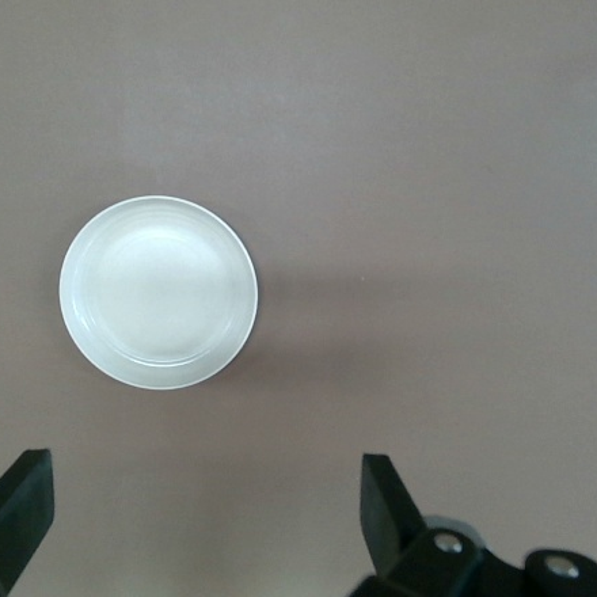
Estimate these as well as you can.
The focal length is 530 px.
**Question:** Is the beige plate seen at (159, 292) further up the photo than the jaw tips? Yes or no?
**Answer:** Yes.

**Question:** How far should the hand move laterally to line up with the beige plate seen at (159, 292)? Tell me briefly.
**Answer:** About 76 mm to the left, I think.

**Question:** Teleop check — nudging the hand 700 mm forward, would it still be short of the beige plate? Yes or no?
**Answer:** No.

